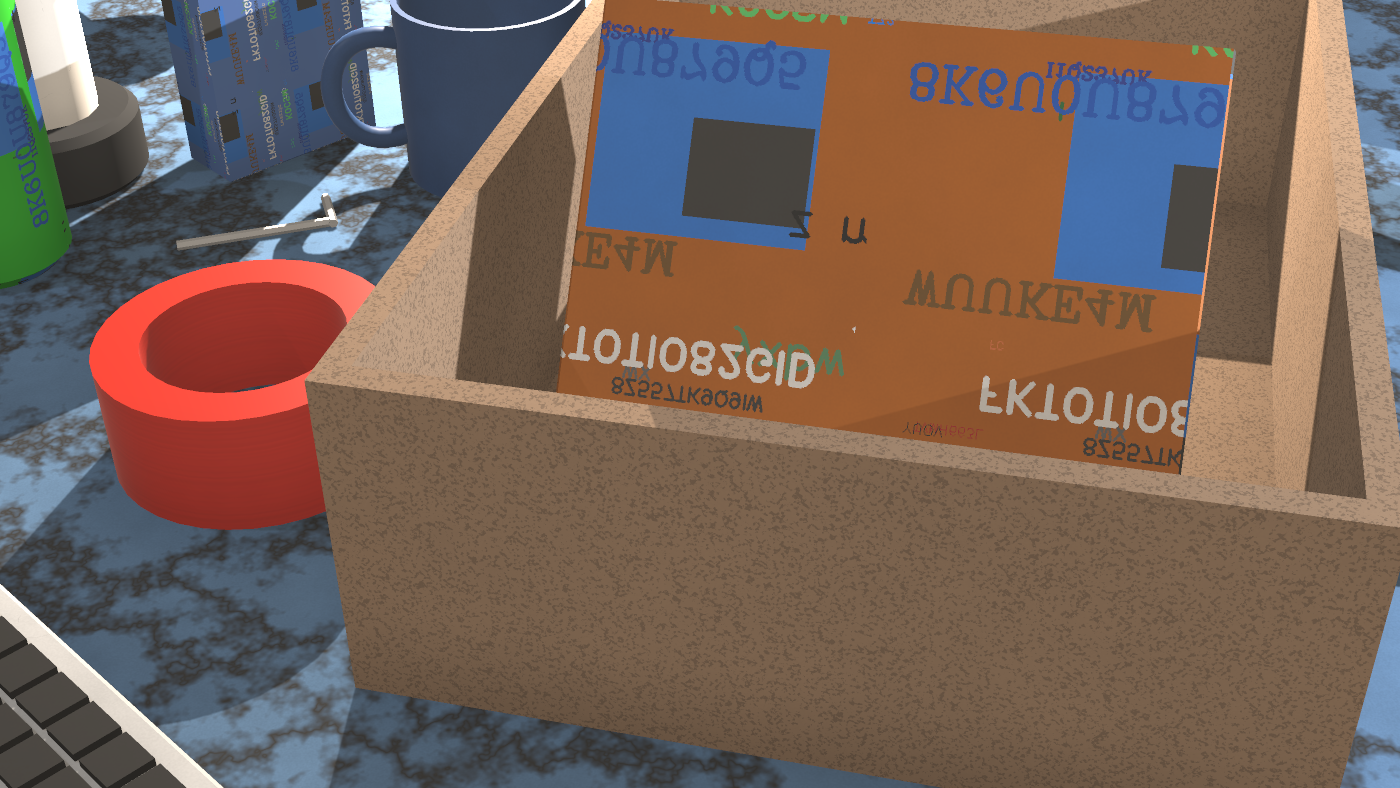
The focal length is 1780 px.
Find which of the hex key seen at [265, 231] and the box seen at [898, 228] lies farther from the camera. the hex key
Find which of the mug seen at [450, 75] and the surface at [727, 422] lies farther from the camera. the mug seen at [450, 75]
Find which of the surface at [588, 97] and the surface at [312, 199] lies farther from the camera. the surface at [312, 199]
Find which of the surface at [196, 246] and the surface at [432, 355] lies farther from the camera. the surface at [196, 246]
